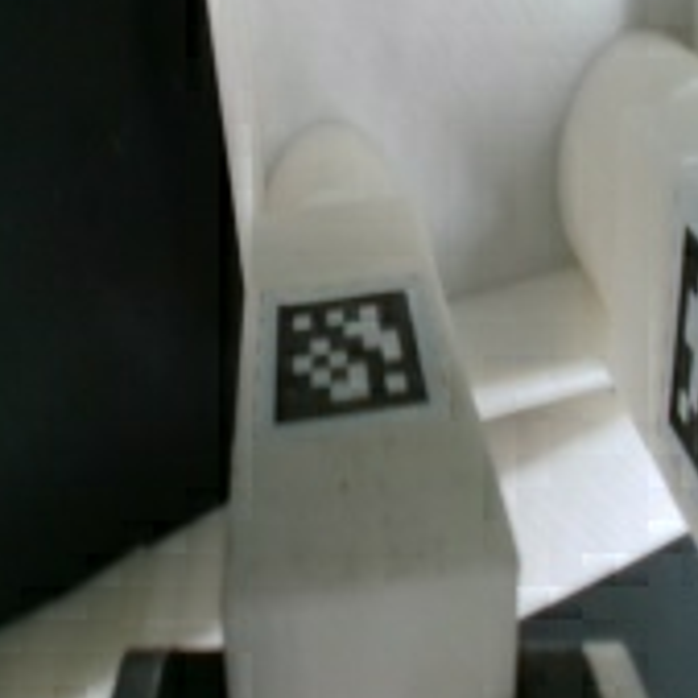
In camera coordinates, the surface at x=505, y=353 has a depth of 13.0 cm.
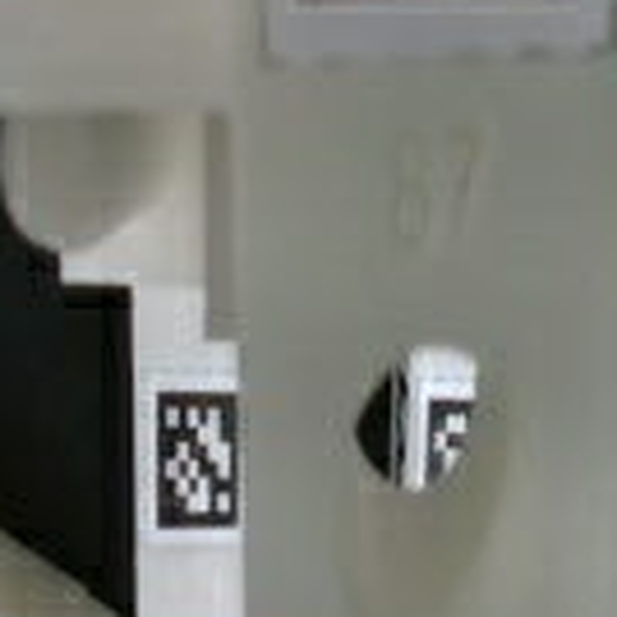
In camera coordinates, the surface at x=2, y=476 has a depth of 21.4 cm.
